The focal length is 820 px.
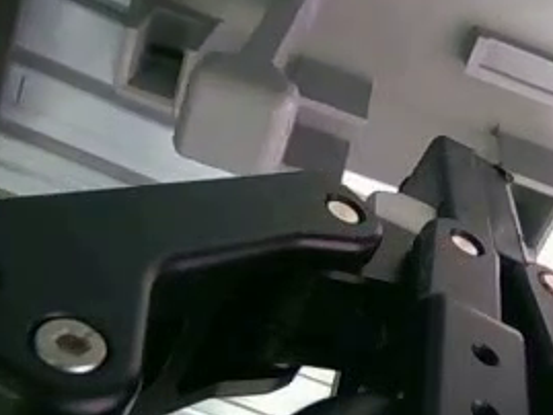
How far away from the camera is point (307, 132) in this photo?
370mm

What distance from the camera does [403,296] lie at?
11.2 cm

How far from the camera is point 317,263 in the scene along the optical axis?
0.111 metres

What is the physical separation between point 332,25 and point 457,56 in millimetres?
55

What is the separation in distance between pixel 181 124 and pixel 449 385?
0.161m

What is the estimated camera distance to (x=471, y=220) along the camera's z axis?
5.24 inches

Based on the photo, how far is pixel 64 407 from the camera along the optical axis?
72 mm

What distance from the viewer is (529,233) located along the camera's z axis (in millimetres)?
352

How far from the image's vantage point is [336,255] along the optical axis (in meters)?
0.111

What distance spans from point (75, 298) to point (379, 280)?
4.6 centimetres

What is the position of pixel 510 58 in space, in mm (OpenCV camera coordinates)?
(99, -63, 335)

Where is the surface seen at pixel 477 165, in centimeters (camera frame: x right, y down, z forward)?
(4.0, -0.8, 15.9)

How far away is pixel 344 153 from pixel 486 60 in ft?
0.250

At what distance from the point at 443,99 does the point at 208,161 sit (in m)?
0.156

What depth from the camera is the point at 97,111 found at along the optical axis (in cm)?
40.2

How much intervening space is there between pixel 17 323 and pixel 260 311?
3.9 cm

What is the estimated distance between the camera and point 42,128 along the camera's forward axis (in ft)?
1.350

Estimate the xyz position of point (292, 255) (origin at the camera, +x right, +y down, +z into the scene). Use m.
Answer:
(0.002, 0.006, 0.107)
